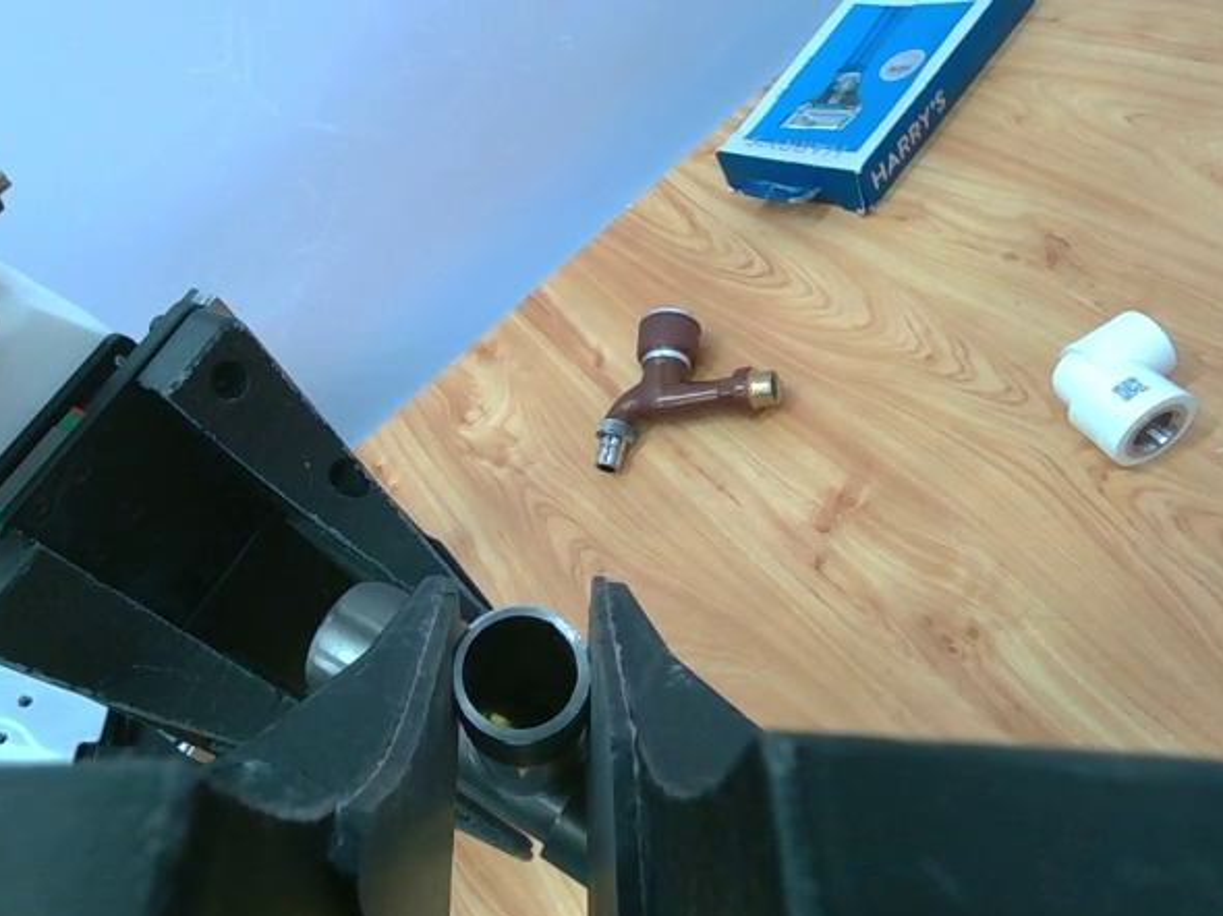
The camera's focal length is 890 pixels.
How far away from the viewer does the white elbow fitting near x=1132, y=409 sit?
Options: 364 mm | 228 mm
364 mm
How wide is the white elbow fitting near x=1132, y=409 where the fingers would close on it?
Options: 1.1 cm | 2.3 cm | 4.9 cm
4.9 cm
